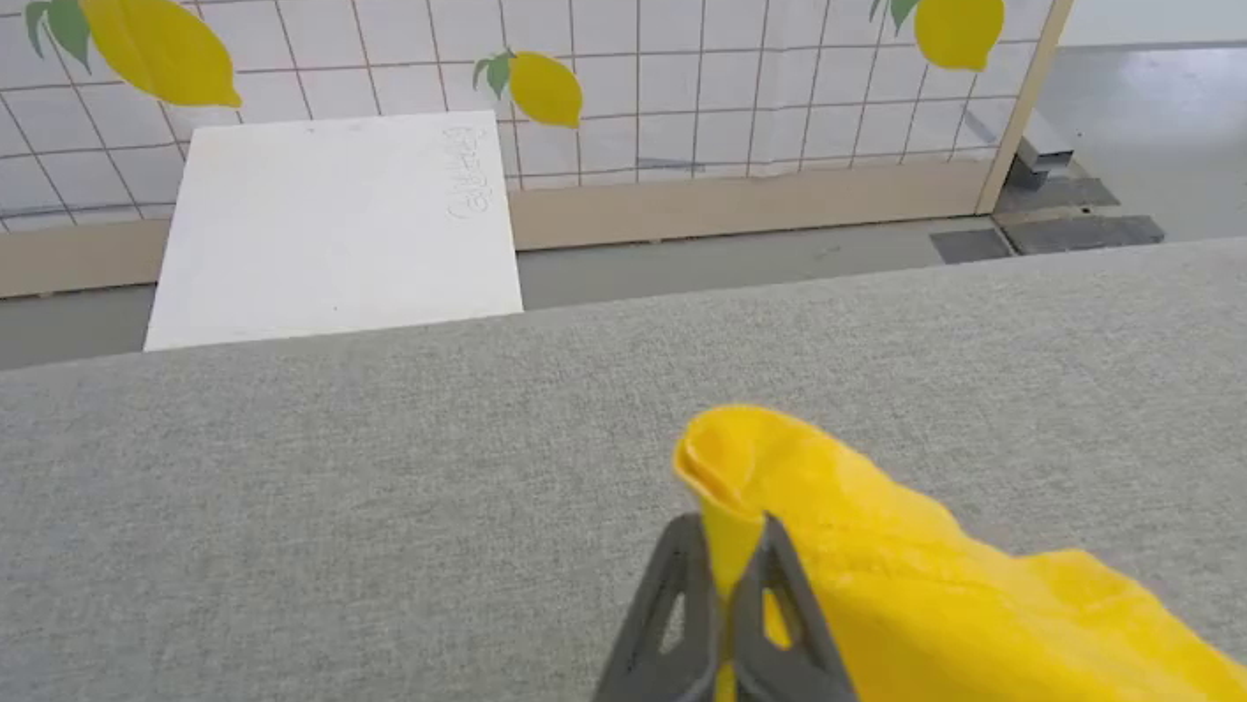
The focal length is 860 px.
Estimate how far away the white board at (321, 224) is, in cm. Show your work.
Actual size ≈ 22.2 cm
Edge pixels: (169, 239), (506, 208)
Size in the image = √((506 − 169)² + (239 − 208)²) = 338 px
Distance from the camera = focal length × actual size ÷ size in the image = 860 × 22.2 ÷ 338 = 56.5 cm
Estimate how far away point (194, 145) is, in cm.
63.2
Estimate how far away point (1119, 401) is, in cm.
22.7
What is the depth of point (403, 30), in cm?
61.5
